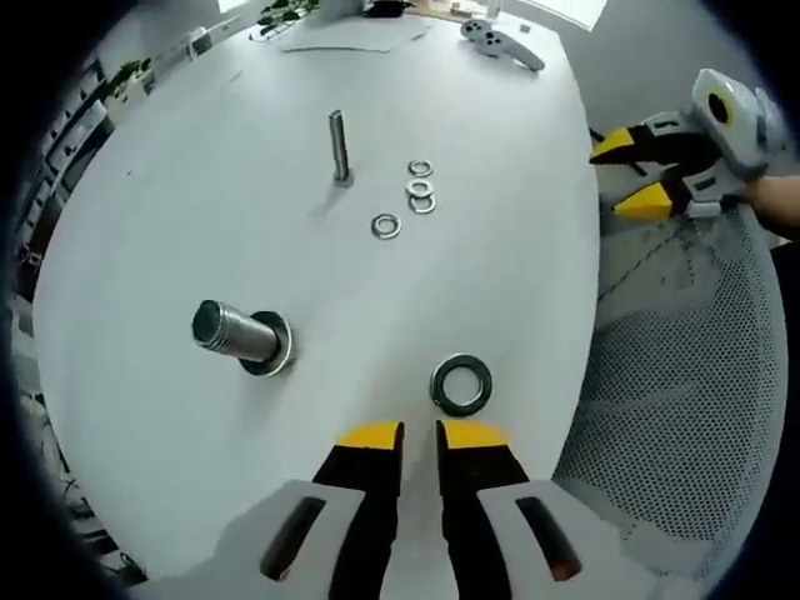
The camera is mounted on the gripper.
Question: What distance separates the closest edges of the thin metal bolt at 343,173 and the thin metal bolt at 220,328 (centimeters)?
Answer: 11.4 centimeters

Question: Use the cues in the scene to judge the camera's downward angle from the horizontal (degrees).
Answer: 73°

